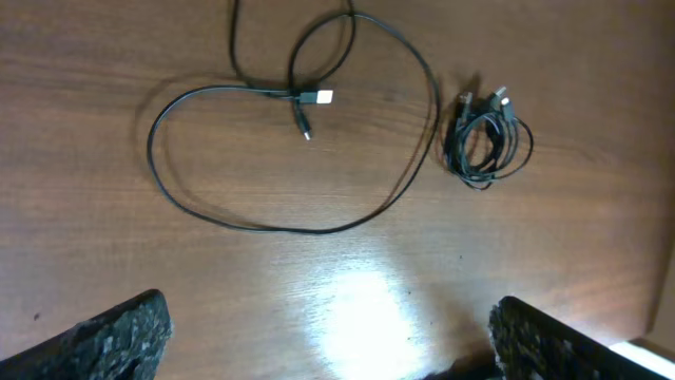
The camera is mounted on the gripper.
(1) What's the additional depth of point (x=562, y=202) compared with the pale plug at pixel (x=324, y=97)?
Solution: The camera's distance to point (x=562, y=202) is greater than its distance to the pale plug at pixel (x=324, y=97) by 21.9 centimetres.
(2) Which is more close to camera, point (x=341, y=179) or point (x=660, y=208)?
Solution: Of point (x=341, y=179) and point (x=660, y=208), nearest the camera position is point (x=341, y=179).
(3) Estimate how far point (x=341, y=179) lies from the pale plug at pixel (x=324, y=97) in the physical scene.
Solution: The actual distance between the pale plug at pixel (x=324, y=97) and point (x=341, y=179) is close to 8.2 centimetres.
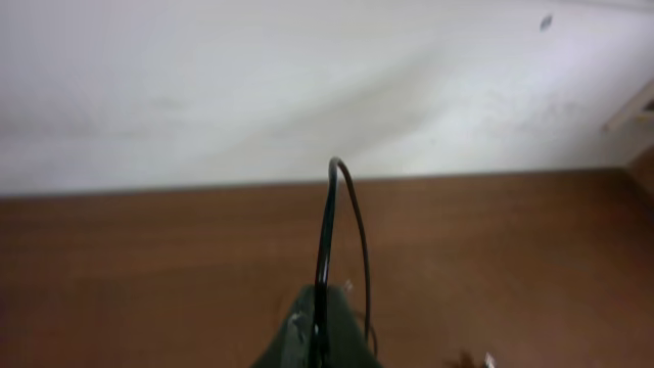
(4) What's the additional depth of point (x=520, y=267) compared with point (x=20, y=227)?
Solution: The camera's distance to point (x=520, y=267) is greater than its distance to point (x=20, y=227) by 13.1 centimetres.
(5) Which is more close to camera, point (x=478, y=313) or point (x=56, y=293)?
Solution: Of point (x=478, y=313) and point (x=56, y=293), nearest the camera position is point (x=56, y=293).
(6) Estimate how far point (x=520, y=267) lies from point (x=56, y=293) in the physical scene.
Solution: The actual distance between point (x=56, y=293) and point (x=520, y=267) is close to 72.3 centimetres.
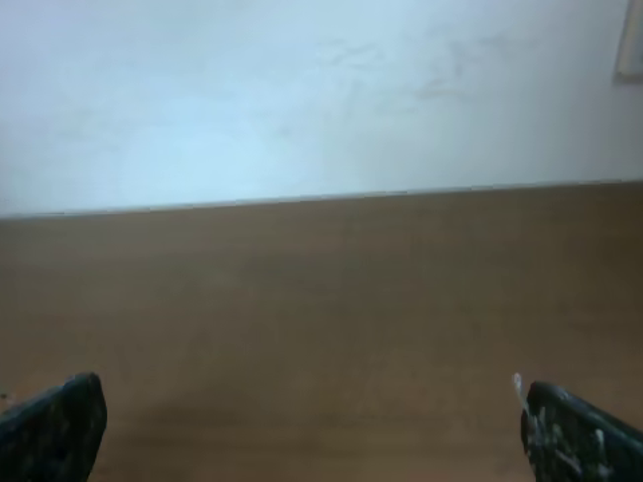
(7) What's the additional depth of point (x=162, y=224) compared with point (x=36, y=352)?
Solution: The camera's distance to point (x=162, y=224) is greater than its distance to point (x=36, y=352) by 21.5 centimetres.
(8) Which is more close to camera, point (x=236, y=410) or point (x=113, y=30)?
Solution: Of point (x=236, y=410) and point (x=113, y=30), nearest the camera position is point (x=236, y=410).
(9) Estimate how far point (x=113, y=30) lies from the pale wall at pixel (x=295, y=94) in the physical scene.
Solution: The actual distance between the pale wall at pixel (x=295, y=94) and point (x=113, y=30) is close to 24.1 centimetres.
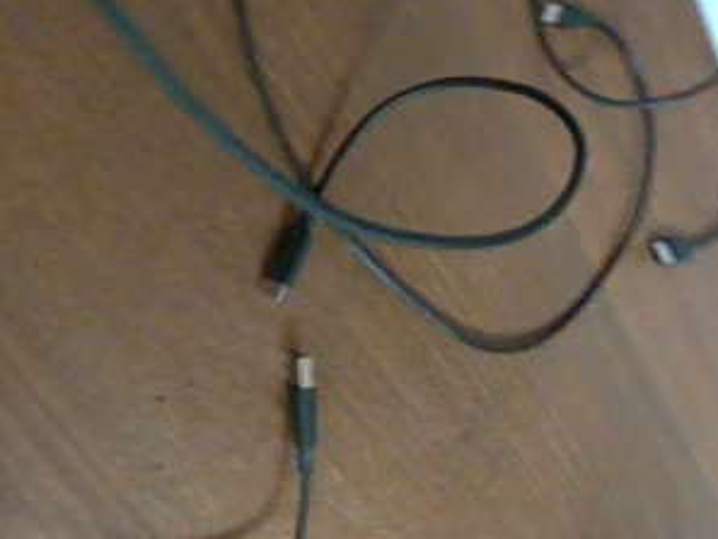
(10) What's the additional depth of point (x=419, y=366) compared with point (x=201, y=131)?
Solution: The camera's distance to point (x=419, y=366) is greater than its distance to point (x=201, y=131) by 7.8 centimetres.
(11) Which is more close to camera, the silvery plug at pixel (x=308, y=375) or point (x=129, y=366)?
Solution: Of the silvery plug at pixel (x=308, y=375) and point (x=129, y=366), nearest the camera position is point (x=129, y=366).
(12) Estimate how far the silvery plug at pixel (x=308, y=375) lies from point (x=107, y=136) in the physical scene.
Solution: The actual distance between point (x=107, y=136) and the silvery plug at pixel (x=308, y=375) is close to 12.9 centimetres.
